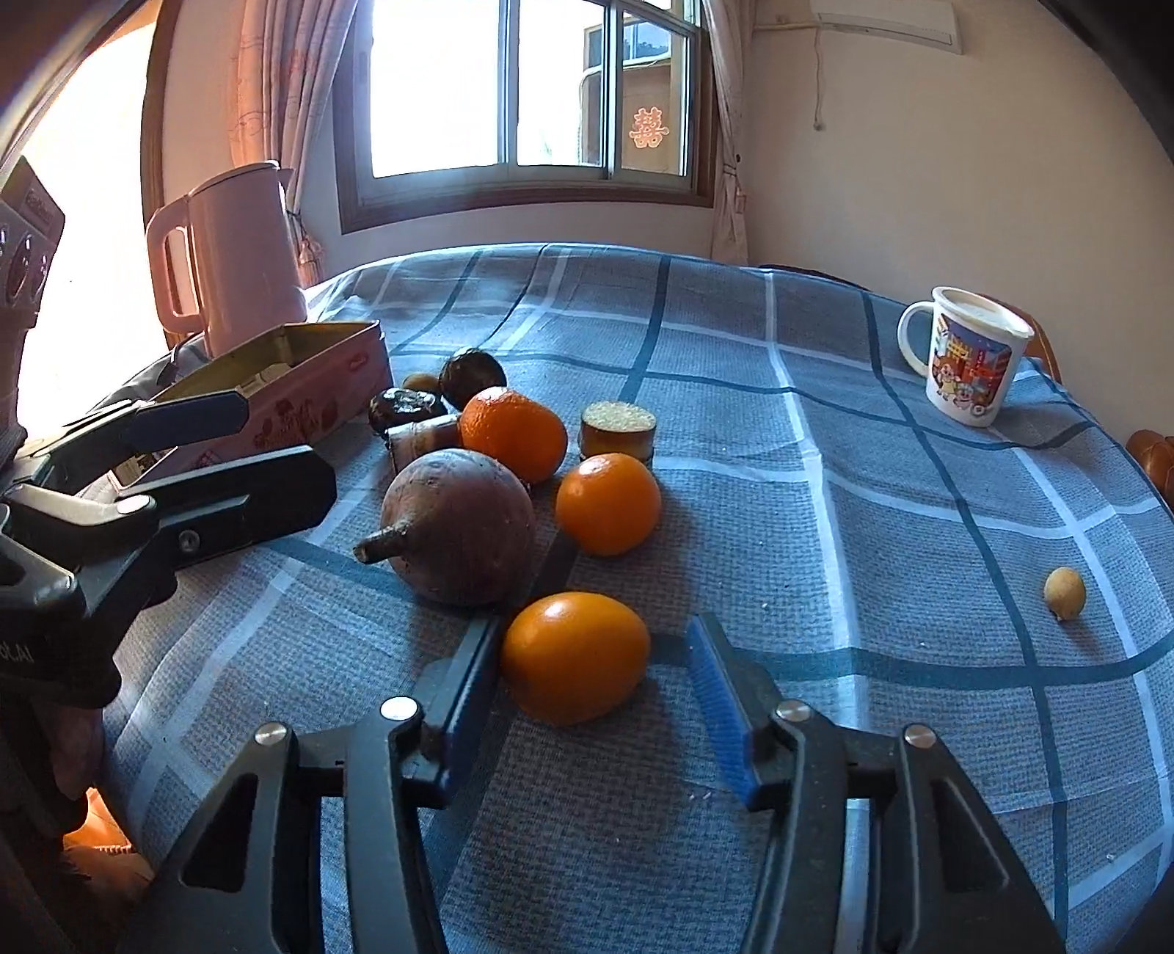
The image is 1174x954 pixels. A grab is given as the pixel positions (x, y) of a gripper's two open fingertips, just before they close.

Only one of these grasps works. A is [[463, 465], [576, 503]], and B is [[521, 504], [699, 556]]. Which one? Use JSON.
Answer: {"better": "B", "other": "finger_hits_object"}

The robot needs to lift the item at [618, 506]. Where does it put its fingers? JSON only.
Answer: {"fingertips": [[536, 508], [679, 551]]}

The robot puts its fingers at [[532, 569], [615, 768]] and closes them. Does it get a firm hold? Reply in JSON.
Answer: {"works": false, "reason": "blocked"}

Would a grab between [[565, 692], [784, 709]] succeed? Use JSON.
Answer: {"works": false, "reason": "finger_hits_object"}

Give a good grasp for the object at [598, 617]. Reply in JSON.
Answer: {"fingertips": [[475, 674], [683, 672]]}

